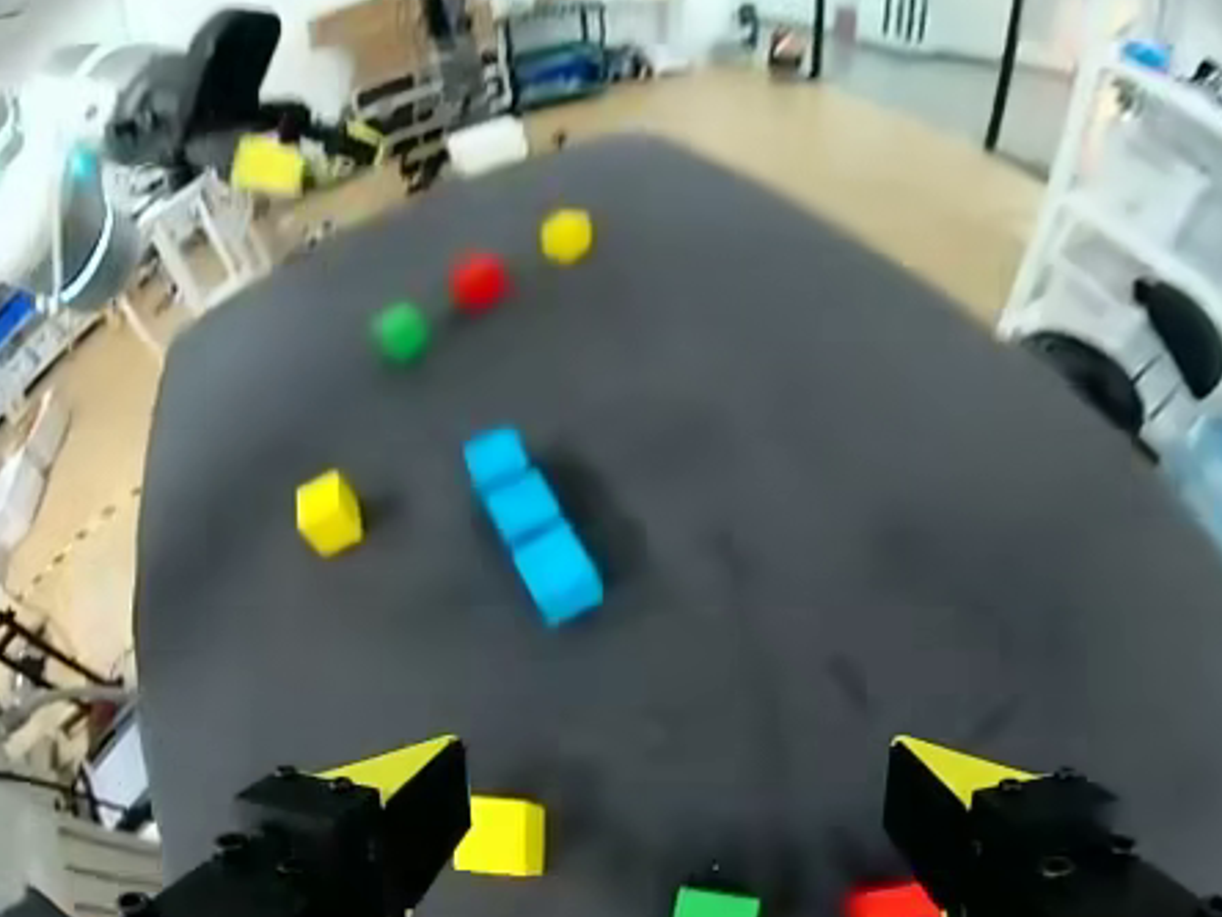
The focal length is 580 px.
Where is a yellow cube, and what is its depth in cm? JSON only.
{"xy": [328, 513], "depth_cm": 27.7}
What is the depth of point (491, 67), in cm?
238.0
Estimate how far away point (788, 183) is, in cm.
210.8
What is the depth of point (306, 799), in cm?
6.3
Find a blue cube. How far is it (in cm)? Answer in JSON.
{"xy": [554, 563], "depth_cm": 25.8}
